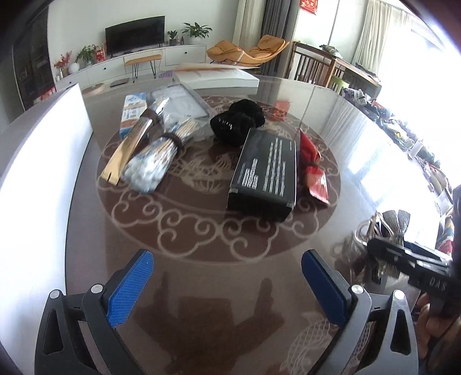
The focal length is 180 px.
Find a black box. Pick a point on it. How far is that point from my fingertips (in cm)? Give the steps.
Where the fingertips would meet: at (225, 246), depth ≈ 13.1 cm
Black box: at (263, 185), depth ≈ 15.1 cm
Forward = object depth − fingertip depth = 15.1 − 13.1 = 2.0 cm
Right of the fingertips ≈ 3.3 cm
Down from the fingertips ≈ -4.7 cm
Total distance = √(forward² + right² + down²) = √(2.0² + 3.3² + (-4.7)²) = 6.1 cm
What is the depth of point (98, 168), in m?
0.189
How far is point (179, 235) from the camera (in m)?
0.154
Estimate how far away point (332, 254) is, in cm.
15.6
